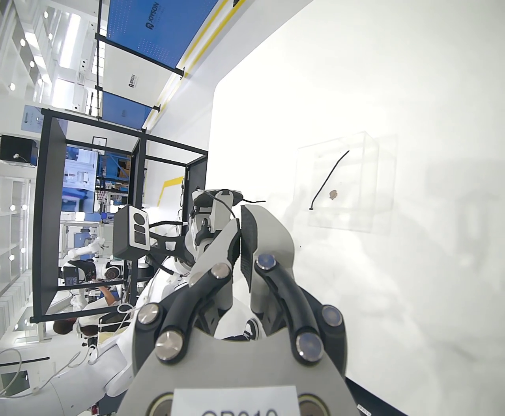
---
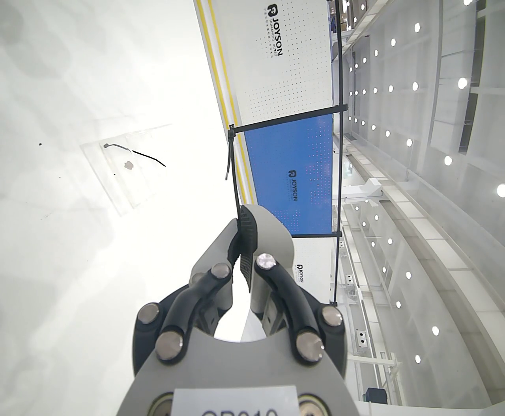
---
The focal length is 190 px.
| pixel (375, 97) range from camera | 4.40 metres. |
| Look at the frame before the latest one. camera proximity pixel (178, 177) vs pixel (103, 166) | Pixel (178, 177). |
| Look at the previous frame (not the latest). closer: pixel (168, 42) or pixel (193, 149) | Pixel (193, 149). |
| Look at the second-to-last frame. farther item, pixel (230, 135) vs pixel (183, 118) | Pixel (183, 118). |
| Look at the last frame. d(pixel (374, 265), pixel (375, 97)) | 4.47 metres. |
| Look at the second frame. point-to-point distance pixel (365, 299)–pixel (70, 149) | 6.23 metres. |
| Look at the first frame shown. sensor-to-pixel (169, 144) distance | 1.01 metres. |
